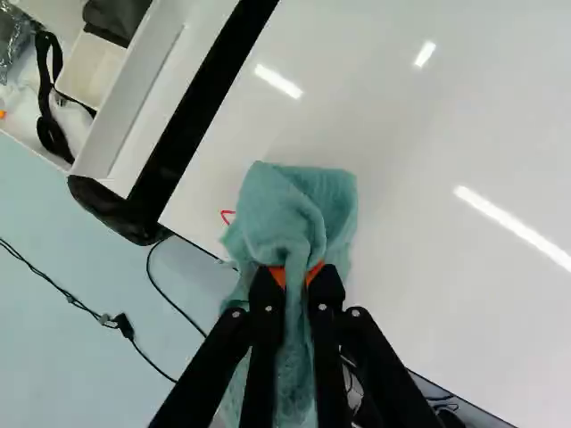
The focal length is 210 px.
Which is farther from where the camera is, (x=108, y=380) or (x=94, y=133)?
(x=108, y=380)

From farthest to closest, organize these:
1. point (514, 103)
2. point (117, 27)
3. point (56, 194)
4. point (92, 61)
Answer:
point (56, 194) → point (92, 61) → point (117, 27) → point (514, 103)

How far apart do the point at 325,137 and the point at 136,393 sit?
151.4 cm

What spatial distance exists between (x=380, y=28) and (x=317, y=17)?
6.7 cm

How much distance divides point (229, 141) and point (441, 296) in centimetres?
28.0

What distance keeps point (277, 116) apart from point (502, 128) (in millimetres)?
236

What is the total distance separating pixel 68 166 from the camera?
10.34 inches

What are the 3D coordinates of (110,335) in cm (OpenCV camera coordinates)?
(-90.7, 56.7, 103.4)

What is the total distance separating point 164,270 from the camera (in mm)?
1030

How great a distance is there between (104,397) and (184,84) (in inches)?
61.55

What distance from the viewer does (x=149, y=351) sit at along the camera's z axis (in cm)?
104.3

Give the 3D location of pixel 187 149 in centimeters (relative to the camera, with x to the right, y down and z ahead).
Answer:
(-14.4, -9.9, 29.0)

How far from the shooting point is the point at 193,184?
9.16 inches

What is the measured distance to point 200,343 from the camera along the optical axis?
40.86 inches

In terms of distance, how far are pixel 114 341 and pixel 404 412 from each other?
1.43m

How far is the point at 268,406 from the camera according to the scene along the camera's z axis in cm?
8.1

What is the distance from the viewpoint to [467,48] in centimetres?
21.5

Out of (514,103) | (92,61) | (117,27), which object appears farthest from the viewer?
(92,61)

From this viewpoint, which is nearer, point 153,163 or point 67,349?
point 153,163

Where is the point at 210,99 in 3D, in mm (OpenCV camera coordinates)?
(-111, -164, 284)

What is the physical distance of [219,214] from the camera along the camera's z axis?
0.23m

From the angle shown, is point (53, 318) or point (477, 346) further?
point (53, 318)

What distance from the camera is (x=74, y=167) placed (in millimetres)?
247
